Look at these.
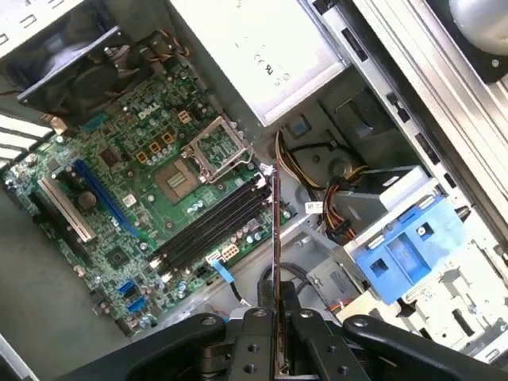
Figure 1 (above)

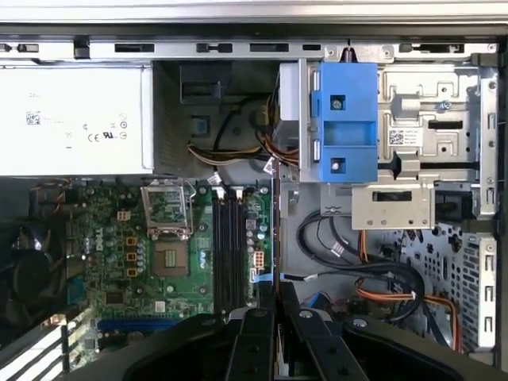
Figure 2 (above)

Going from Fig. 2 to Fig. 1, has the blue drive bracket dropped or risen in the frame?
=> dropped
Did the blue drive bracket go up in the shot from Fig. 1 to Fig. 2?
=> yes
